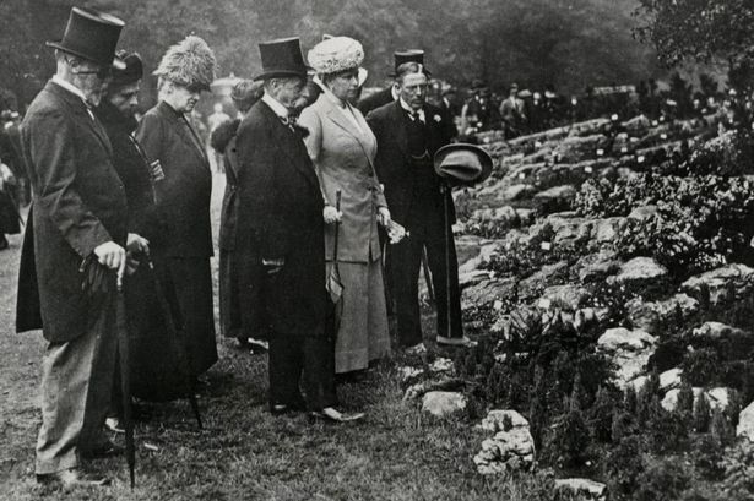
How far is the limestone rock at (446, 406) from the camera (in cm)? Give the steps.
Edges: (421, 403), (466, 406)
True span ≈ 26.6 cm
Span in the image = sqrt((466 - 421)^2 + (406 - 403)^2) = 45 px
Focal length ≈ 930 px
Depth = focal length * true span / span in the image = 930 * 26.6 / 45 = 549.7 cm
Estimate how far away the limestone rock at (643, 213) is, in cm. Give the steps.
Edges: (627, 216), (656, 211)
True span ≈ 30.0 cm
Span in the image = sqrt((656 - 627)^2 + (216 - 211)^2) = 29 px
Depth = focal length * true span / span in the image = 930 * 30.0 / 29 = 962.1 cm
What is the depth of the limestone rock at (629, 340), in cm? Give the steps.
Edges: (597, 339), (655, 339)
True span ≈ 37.8 cm
Span in the image = 655 - 597 = 58 px
Depth = focal length * true span / span in the image = 930 * 37.8 / 58 = 606.1 cm
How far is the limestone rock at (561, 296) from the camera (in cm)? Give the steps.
Edges: (541, 295), (587, 298)
True span ≈ 36.4 cm
Span in the image = sqrt((587 - 541)^2 + (298 - 295)^2) = 46 px
Depth = focal length * true span / span in the image = 930 * 36.4 / 46 = 735.9 cm
